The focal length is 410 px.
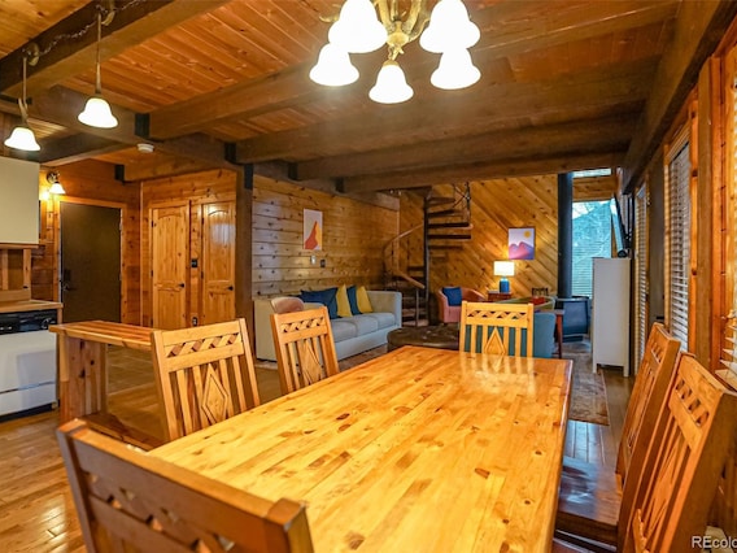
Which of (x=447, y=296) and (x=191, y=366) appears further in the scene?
(x=447, y=296)

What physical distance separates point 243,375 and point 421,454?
86 centimetres

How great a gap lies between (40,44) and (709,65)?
351 cm

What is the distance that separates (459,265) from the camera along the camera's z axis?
8.86 meters

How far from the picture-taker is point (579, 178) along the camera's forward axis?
323 inches

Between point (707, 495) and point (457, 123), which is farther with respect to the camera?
point (457, 123)

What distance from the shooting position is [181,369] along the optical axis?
1412mm

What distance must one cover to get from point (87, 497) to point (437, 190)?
8.99m

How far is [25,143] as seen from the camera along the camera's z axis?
254 centimetres

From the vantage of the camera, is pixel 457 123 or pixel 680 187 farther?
pixel 457 123

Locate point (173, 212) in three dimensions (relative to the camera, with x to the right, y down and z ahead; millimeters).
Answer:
(-2847, -934, 5905)

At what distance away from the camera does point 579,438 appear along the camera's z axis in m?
3.03

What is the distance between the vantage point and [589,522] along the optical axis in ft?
4.27

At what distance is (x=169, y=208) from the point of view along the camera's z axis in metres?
5.94

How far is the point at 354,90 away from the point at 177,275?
420 centimetres

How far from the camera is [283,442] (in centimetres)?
114

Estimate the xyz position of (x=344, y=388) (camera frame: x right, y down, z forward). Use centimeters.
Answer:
(-10, 45, 164)

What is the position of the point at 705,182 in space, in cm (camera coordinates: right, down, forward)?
(146, -41, 181)

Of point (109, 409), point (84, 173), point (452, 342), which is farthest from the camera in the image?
point (84, 173)

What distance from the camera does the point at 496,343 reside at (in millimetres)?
2453

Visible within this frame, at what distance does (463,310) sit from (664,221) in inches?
69.8

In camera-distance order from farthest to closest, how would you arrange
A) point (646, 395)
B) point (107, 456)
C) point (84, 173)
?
point (84, 173)
point (646, 395)
point (107, 456)

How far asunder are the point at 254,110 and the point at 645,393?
120 inches
